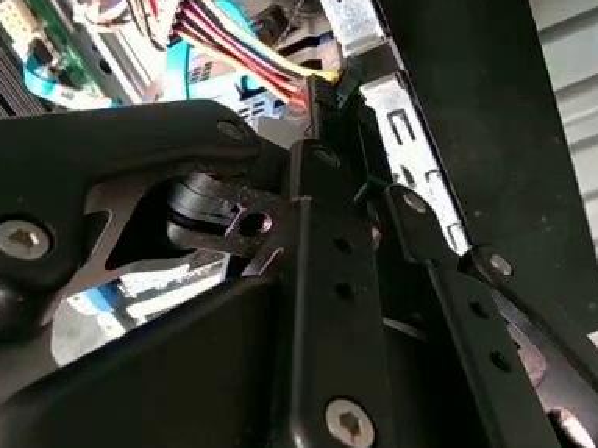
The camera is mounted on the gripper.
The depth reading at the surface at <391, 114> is 17.6 centimetres.
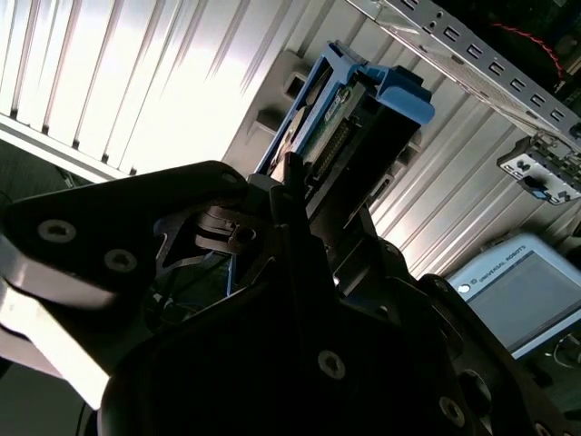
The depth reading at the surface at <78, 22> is 40.1 centimetres.
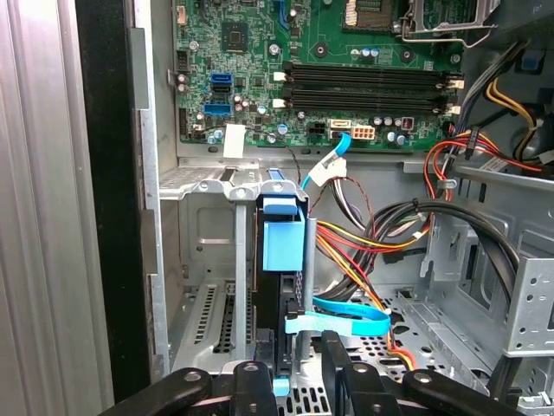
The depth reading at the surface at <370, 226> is 29.4 centimetres.
